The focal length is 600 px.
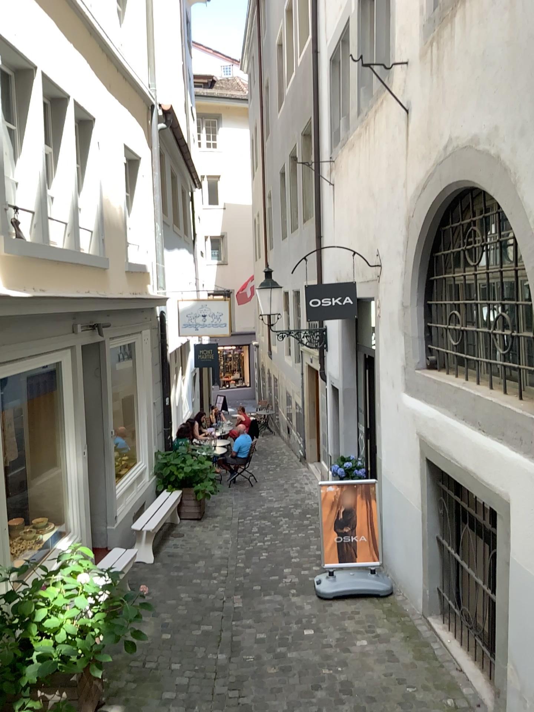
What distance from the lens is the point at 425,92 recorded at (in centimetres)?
461

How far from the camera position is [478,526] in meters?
4.23

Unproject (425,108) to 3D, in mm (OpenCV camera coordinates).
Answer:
(1220, -1902, 4613)

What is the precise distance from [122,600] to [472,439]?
273 cm

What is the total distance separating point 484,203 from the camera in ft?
13.8

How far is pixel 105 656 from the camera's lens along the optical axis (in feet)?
13.1

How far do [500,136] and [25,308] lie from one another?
3.50 meters

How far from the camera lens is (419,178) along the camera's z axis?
15.5 feet

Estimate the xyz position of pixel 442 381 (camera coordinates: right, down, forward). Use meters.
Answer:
(1.42, 0.22, 4.84)

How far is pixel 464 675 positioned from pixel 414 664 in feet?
1.30

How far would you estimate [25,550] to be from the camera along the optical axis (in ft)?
15.7

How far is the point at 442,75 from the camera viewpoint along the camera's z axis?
4258 mm

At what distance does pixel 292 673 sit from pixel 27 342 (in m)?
3.37

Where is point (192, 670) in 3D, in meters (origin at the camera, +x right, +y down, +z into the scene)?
(-0.59, 2.46, 4.64)

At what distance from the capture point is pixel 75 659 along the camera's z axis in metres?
3.85

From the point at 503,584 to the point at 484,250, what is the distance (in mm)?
2239

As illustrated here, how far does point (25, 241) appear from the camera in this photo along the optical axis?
4.87m
